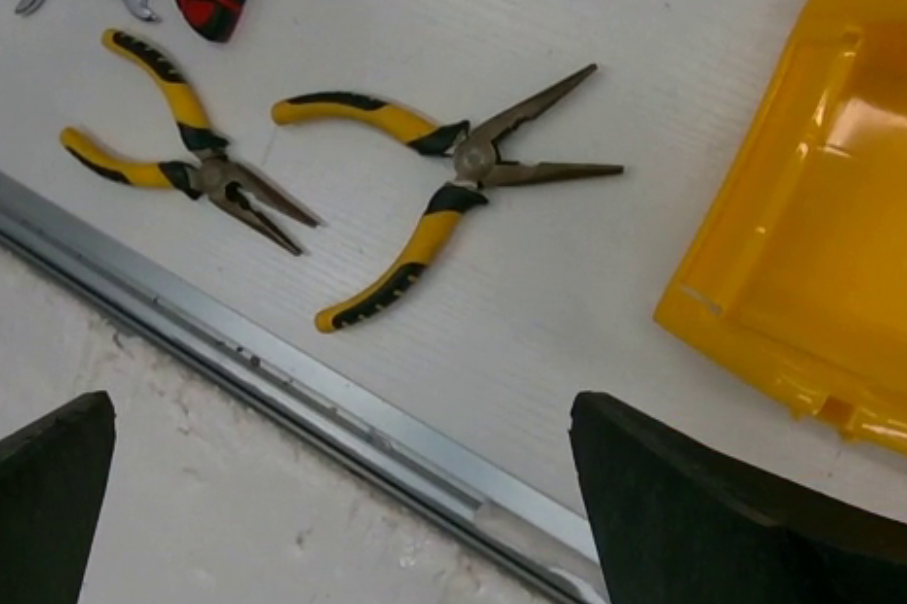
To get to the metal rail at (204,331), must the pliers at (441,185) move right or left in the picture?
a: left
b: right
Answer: a
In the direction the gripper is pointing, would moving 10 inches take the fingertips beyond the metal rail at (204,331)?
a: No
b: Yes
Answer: b
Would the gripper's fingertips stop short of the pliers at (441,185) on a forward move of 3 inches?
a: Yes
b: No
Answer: a
